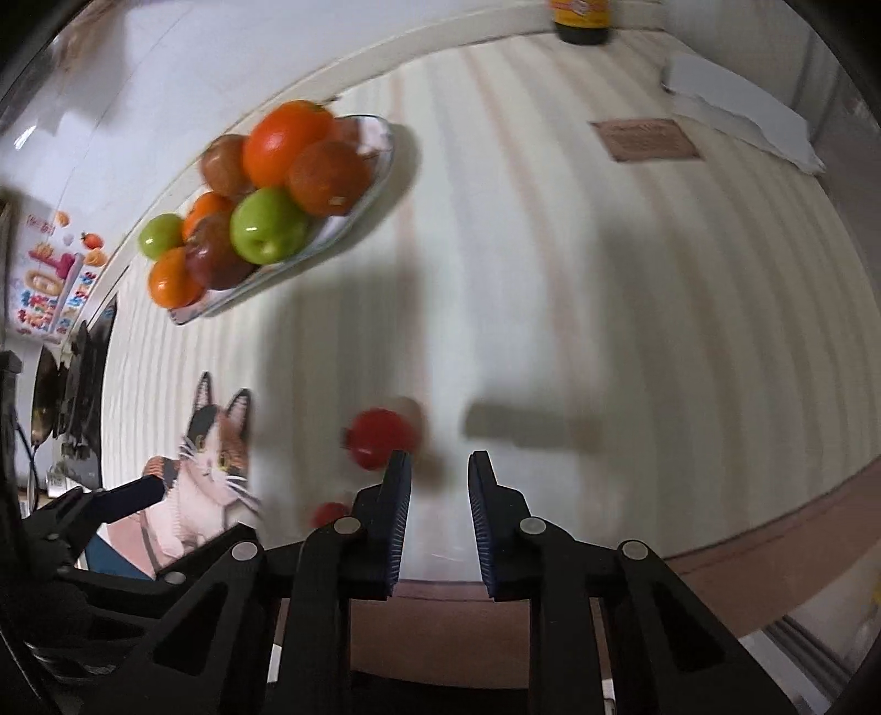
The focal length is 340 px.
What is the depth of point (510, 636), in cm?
13.5
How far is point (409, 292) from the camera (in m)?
0.19
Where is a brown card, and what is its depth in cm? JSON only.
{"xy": [631, 140], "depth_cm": 16.2}
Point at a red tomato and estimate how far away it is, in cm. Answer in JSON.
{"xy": [378, 433], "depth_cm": 15.3}
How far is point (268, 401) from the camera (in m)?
0.21
